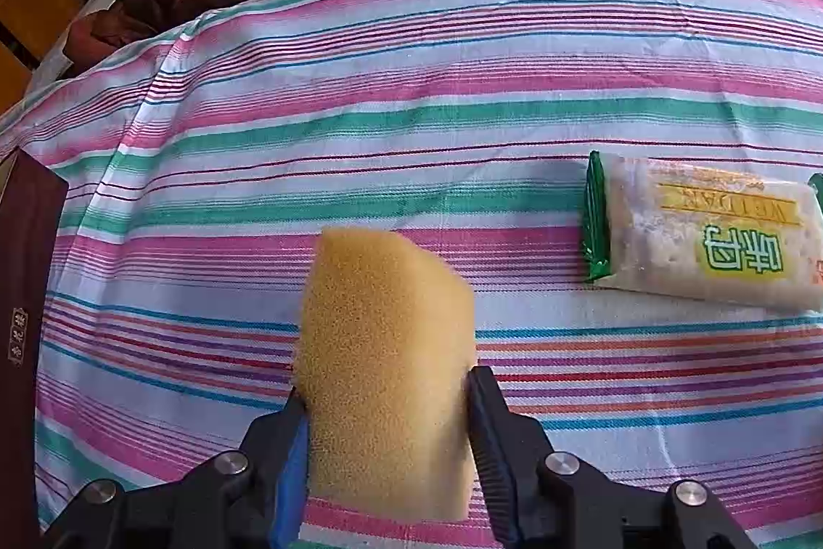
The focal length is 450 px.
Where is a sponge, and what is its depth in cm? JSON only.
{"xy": [386, 350], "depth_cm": 9.5}
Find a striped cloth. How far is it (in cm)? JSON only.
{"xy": [438, 98], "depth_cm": 19.6}
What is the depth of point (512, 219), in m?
0.161
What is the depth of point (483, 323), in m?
0.148
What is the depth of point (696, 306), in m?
0.128
